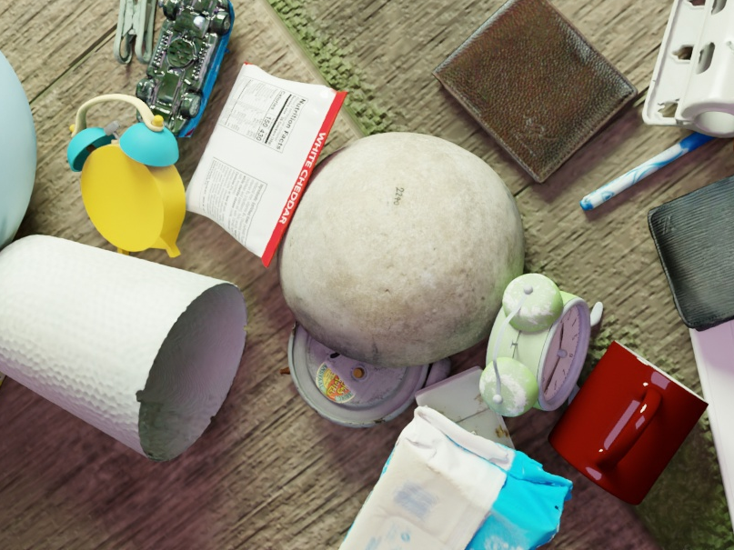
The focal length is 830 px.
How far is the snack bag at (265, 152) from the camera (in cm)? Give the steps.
Opposite edges: (323, 85), (249, 251)
Real span ≈ 13.5 cm
Span in pixels = √((323 − 249)² + (251 − 85)²) = 182 px
Distance from the camera = focal length × real span / span in pixels = 830 × 13.5 / 182 = 61.6 cm
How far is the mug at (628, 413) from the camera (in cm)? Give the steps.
Opposite edges: (664, 371), (589, 479)
Real span ≈ 8.6 cm
Span in pixels = √((664 − 589)² + (479 − 371)²) = 131 px
Distance from the camera = focal length × real span / span in pixels = 830 × 8.6 / 131 = 54.5 cm
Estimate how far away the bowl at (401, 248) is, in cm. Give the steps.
Opposite edges: (279, 250), (524, 248)
Real span ≈ 16.7 cm
Span in pixels = √((524 − 279)² + (250 − 248)²) = 245 px
Distance from the camera = focal length × real span / span in pixels = 830 × 16.7 / 245 = 56.6 cm
